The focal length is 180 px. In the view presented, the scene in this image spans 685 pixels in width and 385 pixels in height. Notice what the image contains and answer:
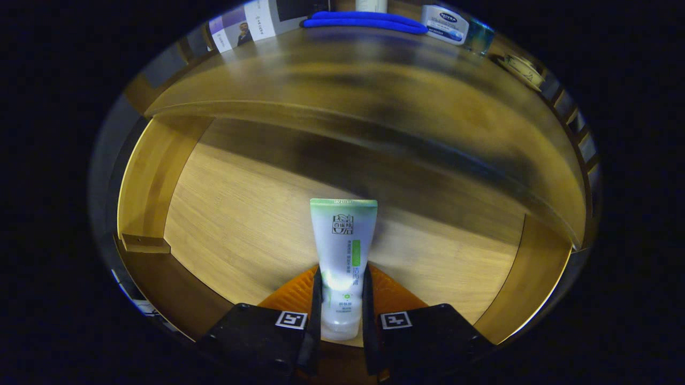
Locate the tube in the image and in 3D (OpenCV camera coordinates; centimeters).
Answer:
(343, 262), at (-0.3, 5.1, 11.6)

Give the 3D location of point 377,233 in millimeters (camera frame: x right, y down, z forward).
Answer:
(27, 34, 151)

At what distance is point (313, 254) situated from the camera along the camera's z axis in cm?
15.2

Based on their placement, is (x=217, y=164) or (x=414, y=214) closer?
(x=414, y=214)

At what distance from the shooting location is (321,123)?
0.17 meters

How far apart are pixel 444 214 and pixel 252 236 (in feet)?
0.63

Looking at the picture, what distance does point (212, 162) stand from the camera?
0.17m

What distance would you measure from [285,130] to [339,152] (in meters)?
0.07

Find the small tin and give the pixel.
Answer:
(445, 23)

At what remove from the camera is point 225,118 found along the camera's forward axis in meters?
0.18

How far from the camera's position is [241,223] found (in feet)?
0.53

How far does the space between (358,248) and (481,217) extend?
0.14 meters

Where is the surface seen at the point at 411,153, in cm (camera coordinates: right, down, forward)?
(6.4, -5.3, 16.3)

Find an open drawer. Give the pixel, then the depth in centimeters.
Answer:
(241, 230), 15.9 centimeters

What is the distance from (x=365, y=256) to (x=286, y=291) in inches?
2.46

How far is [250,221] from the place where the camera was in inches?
6.31

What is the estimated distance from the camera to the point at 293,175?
165 mm

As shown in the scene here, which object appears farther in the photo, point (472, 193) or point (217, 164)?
point (217, 164)

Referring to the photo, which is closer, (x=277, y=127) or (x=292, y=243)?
(x=292, y=243)

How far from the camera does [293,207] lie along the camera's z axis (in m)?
0.16
